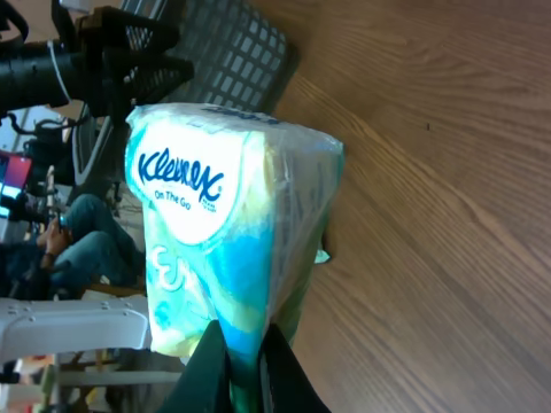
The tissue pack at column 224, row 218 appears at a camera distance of 7.5 cm.
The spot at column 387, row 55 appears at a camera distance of 54.2 cm.
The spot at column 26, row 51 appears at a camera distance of 31.8 cm.
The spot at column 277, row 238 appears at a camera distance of 7.6 cm.
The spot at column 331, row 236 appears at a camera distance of 53.3 cm.
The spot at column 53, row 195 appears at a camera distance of 239.2 cm.
